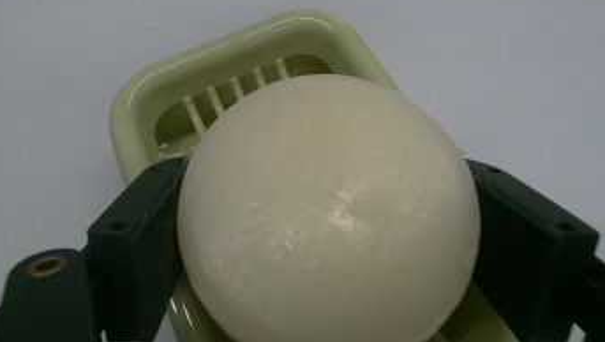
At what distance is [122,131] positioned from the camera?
0.112 metres

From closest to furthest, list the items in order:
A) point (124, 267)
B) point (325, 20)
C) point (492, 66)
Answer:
point (124, 267)
point (325, 20)
point (492, 66)

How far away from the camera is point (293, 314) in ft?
0.216

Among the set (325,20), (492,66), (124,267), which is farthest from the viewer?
(492,66)

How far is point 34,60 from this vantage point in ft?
0.519

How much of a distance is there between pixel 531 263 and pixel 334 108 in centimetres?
4.7

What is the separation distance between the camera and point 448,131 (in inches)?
5.83

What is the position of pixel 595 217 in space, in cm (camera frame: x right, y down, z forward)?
(10.0, 1.6, 13.7)

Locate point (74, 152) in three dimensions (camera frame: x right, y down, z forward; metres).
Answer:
(-0.089, -0.007, 0.143)

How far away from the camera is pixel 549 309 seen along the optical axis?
0.236ft

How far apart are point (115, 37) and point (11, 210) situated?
83 mm

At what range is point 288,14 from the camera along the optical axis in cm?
12.7

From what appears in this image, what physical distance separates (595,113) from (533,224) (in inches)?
4.35

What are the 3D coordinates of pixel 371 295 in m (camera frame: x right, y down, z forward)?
(0.012, 0.021, 0.067)

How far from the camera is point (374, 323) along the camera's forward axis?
0.220 ft

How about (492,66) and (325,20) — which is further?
(492,66)

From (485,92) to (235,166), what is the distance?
121 millimetres

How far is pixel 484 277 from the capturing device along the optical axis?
0.283ft

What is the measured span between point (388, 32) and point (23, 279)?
6.08 inches

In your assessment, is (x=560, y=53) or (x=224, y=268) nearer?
(x=224, y=268)

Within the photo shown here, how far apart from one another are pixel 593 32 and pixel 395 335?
0.168 metres

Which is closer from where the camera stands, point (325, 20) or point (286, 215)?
point (286, 215)

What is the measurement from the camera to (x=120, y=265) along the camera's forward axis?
0.211 feet
